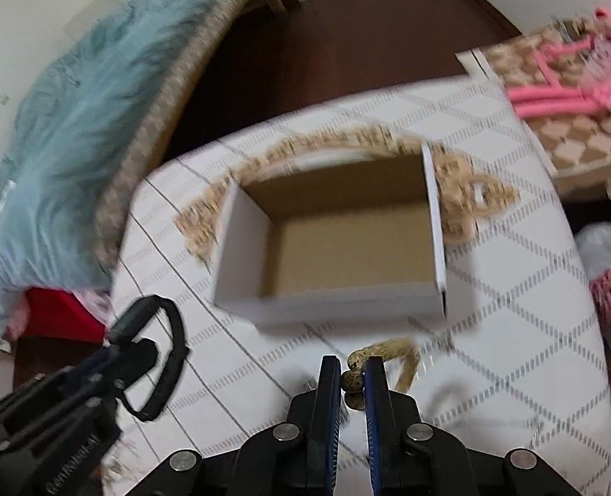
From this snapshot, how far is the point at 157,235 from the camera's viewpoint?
44.5cm

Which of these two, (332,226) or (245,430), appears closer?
(245,430)

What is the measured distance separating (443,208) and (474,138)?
9.7cm

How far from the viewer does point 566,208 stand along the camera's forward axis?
582 mm

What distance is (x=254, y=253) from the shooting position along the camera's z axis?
32.5 centimetres

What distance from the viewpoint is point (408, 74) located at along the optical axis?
1.06 meters

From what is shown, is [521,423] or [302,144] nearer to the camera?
[521,423]

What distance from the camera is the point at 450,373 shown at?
8.84 inches

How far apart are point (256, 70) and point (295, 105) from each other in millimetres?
476

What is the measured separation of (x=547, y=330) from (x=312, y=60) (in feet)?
4.79

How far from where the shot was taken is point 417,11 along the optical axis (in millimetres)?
1283

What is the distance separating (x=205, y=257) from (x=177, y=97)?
61.8cm

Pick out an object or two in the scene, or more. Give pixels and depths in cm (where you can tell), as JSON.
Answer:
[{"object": "pink plush toy", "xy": [588, 63], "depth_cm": 43.1}, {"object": "watch", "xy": [158, 357], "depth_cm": 17.6}, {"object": "tan beaded bracelet", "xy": [392, 352]}]

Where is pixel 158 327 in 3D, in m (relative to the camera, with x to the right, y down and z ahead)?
(-0.179, 0.090, 0.369)

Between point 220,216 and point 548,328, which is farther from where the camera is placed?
point 220,216

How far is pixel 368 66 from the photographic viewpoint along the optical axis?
116.2 centimetres

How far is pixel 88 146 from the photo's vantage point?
0.54 meters

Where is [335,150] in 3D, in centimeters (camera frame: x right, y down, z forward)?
(3.2, -11.3, 37.8)
